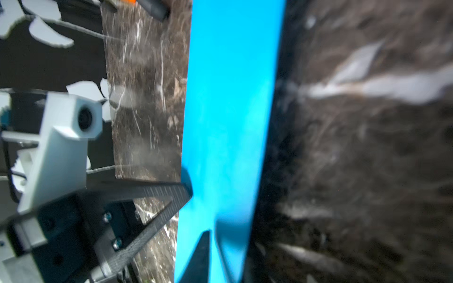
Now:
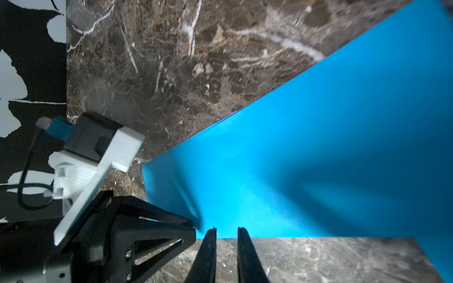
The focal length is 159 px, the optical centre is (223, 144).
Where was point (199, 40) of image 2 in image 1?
[166, 94]
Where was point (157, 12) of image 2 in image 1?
[142, 80]
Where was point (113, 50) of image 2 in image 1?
[128, 120]
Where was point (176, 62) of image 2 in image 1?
[157, 119]
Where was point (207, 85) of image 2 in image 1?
[177, 135]
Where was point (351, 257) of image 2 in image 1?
out of view
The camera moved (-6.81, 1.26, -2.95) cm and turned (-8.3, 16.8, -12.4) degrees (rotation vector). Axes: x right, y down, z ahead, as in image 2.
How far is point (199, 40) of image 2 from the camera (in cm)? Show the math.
In image 1: (166, 94)
Lens distortion: small, but non-square pixels can throw off triangulation
Depth by eye ≈ 17.0 cm
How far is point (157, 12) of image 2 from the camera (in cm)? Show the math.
In image 1: (142, 80)
Lens distortion: small, but non-square pixels can throw off triangulation
Depth by eye ≈ 20.3 cm
